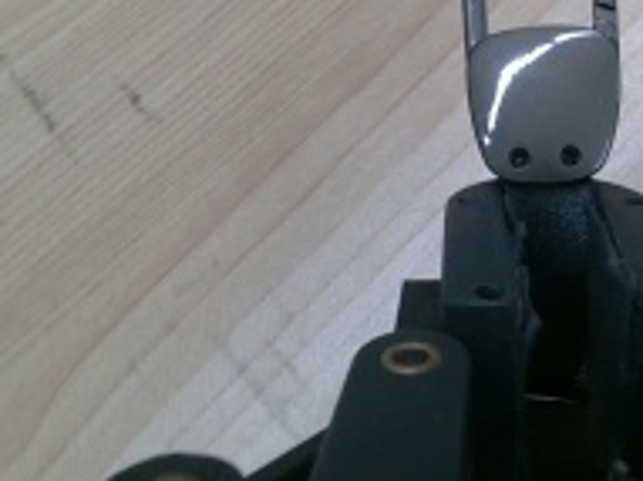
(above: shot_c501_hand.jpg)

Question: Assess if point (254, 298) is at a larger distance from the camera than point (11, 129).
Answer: No

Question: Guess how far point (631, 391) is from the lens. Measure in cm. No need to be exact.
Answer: 8 cm

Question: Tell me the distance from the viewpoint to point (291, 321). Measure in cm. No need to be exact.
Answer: 17 cm

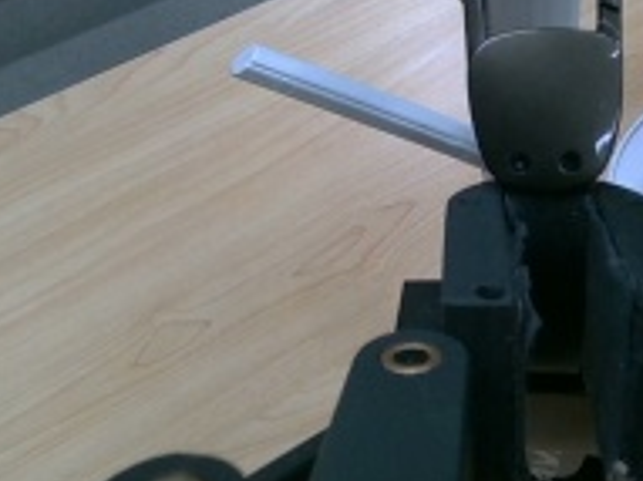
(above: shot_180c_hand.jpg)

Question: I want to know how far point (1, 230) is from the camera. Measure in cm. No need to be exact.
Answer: 36 cm

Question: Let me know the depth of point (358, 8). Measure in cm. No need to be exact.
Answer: 42 cm

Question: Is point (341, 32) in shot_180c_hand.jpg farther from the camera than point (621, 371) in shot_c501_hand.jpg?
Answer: Yes

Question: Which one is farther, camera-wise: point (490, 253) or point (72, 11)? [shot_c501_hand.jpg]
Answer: Point (72, 11)

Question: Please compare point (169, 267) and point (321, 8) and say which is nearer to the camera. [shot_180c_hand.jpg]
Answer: Point (169, 267)

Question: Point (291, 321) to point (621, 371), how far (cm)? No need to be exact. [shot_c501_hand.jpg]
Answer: 10 cm

